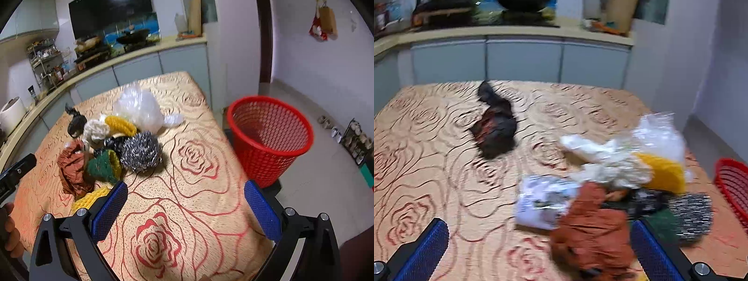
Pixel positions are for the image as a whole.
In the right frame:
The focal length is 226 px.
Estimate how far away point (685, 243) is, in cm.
21.1
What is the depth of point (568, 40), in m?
0.962
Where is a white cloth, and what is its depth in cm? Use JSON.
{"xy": [611, 161], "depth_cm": 21.7}
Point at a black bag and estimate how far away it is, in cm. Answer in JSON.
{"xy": [496, 128], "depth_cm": 28.6}
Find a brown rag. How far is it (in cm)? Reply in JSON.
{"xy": [593, 238], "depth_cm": 16.6}
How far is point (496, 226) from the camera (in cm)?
22.4
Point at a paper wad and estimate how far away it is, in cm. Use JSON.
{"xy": [543, 201], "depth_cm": 21.5}
